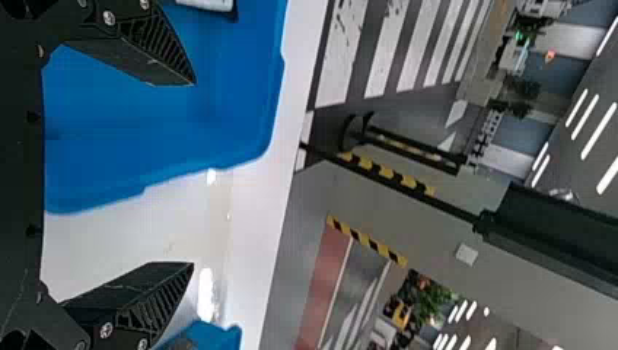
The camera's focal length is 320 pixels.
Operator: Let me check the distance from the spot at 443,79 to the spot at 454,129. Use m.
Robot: 3.09 m
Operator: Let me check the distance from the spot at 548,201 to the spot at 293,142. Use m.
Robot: 1.37 m
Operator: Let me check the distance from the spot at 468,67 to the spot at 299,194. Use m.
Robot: 5.14 m
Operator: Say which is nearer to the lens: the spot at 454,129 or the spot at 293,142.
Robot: the spot at 293,142
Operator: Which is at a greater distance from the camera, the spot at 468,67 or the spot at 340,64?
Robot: the spot at 468,67
